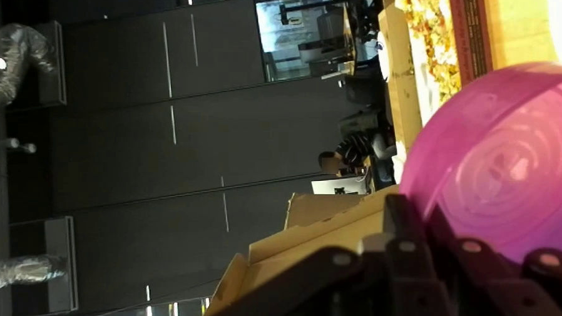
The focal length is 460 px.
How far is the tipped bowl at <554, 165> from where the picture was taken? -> 0.19 meters
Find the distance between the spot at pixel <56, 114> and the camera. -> 4.44 meters
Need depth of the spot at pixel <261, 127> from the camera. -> 4.24 meters
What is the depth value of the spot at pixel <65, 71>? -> 4.44 meters
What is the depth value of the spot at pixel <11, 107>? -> 4.47 meters
